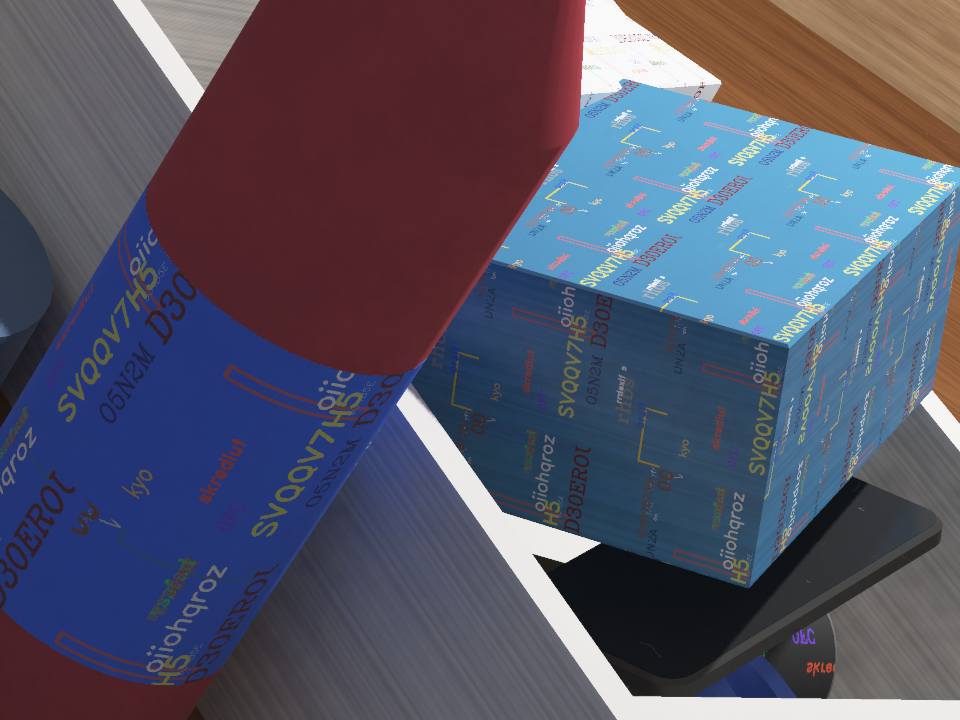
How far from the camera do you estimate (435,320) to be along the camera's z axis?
1.04m

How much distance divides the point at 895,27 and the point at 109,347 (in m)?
0.86

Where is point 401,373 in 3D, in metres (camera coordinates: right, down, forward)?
(-0.021, 0.004, 1.046)

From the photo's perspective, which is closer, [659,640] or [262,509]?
[262,509]

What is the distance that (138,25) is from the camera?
47.52 inches

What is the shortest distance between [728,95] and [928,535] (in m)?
0.55

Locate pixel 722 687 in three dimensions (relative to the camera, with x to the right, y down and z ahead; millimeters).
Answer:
(73, 98, 1183)

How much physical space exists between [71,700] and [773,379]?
0.698 ft

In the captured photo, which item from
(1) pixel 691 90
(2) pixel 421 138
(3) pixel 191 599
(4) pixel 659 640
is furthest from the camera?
(1) pixel 691 90

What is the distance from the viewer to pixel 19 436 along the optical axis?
3.518 feet

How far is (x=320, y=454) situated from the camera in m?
1.05

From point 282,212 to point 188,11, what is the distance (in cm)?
32.4

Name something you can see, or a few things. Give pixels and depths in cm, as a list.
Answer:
- box (698, 329): 110.2 cm

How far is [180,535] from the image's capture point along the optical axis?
1053 mm

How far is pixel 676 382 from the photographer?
3.643ft

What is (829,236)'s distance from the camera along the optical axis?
116.9 centimetres

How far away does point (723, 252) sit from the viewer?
114.8 centimetres

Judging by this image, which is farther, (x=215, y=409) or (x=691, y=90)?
(x=691, y=90)
